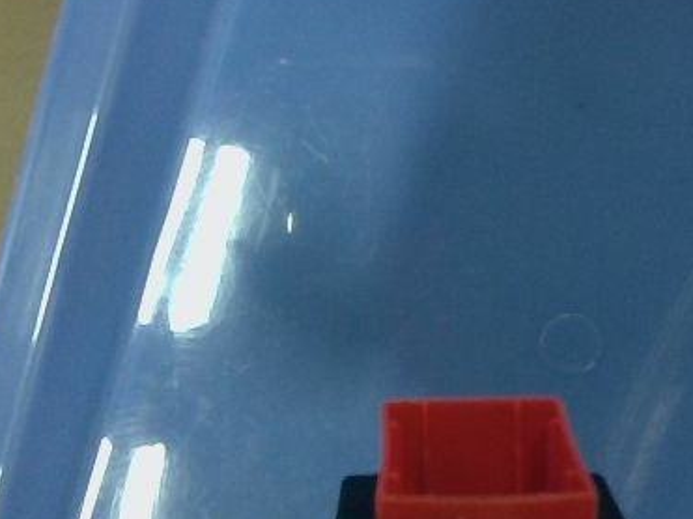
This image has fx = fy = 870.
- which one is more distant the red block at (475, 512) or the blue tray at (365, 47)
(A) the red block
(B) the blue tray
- (B) the blue tray
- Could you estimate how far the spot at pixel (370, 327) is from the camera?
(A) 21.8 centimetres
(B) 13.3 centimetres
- (A) 21.8 centimetres
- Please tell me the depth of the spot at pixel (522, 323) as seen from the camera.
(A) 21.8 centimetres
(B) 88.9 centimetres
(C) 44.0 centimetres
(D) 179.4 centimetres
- (A) 21.8 centimetres
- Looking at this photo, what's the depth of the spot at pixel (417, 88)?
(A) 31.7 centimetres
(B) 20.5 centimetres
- (B) 20.5 centimetres
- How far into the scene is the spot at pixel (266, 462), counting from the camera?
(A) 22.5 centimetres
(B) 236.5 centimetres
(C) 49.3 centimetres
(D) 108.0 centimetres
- (A) 22.5 centimetres
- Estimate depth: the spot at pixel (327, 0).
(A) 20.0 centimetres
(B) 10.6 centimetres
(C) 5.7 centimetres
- (A) 20.0 centimetres
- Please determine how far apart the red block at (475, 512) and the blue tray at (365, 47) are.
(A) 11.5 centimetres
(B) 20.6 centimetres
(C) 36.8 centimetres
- (A) 11.5 centimetres
